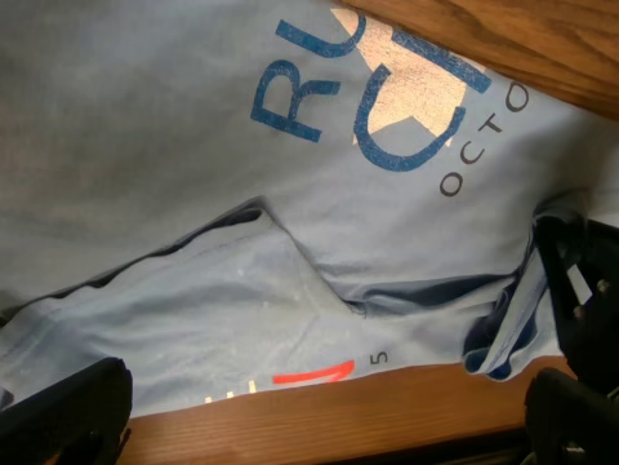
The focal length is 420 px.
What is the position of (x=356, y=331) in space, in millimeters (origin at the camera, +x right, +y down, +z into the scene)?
(31, 65, 275)

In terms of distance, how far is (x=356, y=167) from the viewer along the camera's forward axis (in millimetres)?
204

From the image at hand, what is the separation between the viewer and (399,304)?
0.267m

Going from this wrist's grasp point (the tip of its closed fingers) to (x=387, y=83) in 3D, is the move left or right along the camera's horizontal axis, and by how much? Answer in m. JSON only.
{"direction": "right", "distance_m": 0.031}

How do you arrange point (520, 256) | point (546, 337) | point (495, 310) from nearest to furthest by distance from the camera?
1. point (520, 256)
2. point (495, 310)
3. point (546, 337)

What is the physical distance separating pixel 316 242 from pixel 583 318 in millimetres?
147

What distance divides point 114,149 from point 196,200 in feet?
0.130

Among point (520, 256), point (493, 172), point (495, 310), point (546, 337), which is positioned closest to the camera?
point (493, 172)

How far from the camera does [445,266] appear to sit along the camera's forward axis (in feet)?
0.855

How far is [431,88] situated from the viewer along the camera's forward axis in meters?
0.190

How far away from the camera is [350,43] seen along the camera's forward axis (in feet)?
0.557

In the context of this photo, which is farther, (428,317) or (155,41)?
(428,317)

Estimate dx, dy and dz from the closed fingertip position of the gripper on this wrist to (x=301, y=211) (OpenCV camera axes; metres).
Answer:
(-0.008, -0.045, 0.116)

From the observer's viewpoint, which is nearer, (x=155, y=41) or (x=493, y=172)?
(x=155, y=41)

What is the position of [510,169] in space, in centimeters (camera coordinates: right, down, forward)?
(11.4, -3.5, 23.1)

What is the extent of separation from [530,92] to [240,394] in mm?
251

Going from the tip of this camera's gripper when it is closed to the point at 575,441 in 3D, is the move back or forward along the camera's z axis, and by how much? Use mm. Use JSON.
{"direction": "back", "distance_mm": 19}

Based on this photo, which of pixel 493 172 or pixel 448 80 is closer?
pixel 448 80

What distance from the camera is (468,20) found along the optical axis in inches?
6.96

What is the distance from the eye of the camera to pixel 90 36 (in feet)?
0.484

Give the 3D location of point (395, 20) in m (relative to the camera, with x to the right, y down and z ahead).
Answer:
(0.035, -0.087, 0.170)

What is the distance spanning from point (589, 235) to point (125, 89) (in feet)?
0.795

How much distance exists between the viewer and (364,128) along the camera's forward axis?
0.193 meters

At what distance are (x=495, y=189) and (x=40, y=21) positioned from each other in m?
0.223

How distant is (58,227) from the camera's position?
184 millimetres

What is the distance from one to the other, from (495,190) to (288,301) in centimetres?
13.6

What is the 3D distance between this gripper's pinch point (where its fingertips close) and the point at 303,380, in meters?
0.207
